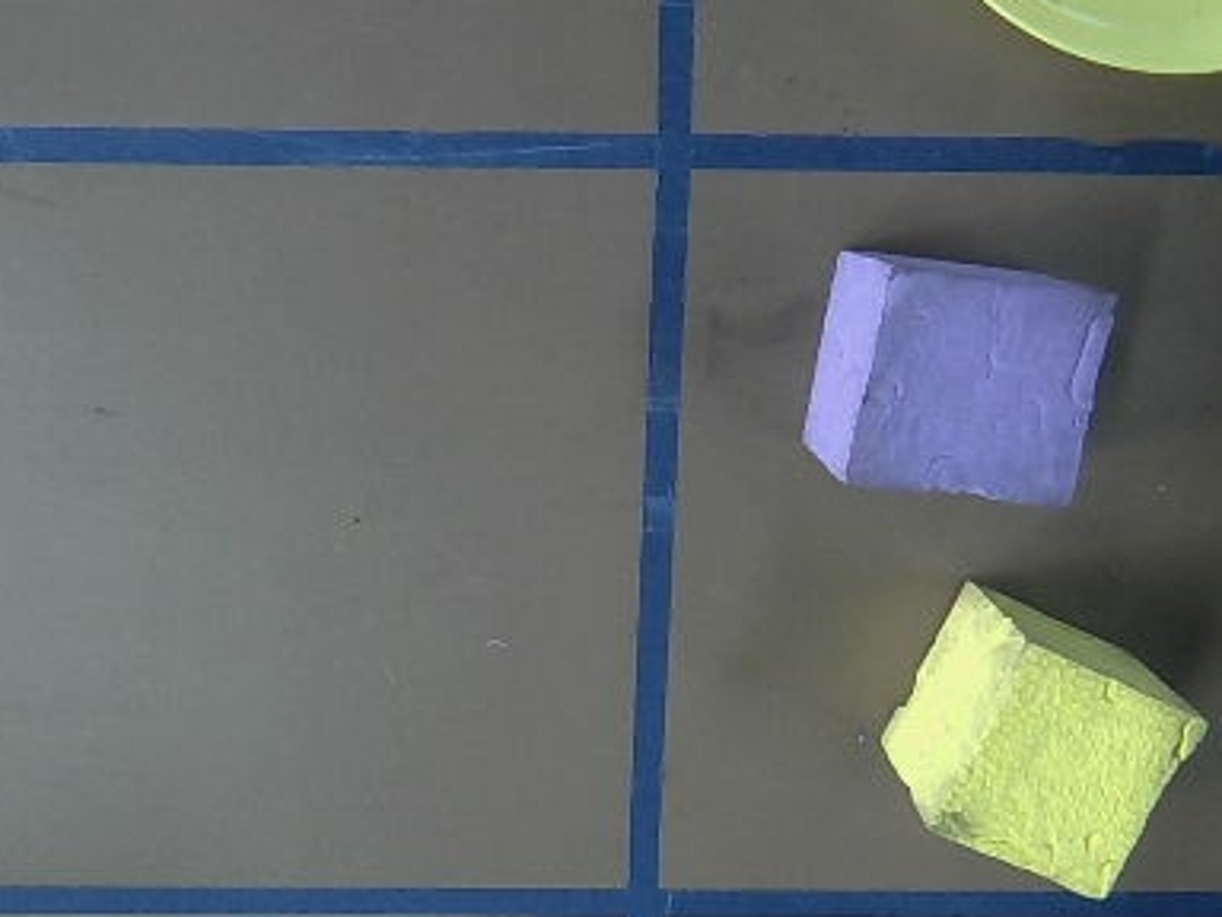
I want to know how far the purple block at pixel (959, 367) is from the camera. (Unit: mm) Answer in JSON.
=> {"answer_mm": 381}
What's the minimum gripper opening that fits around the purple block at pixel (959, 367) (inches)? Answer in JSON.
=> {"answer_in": 3}
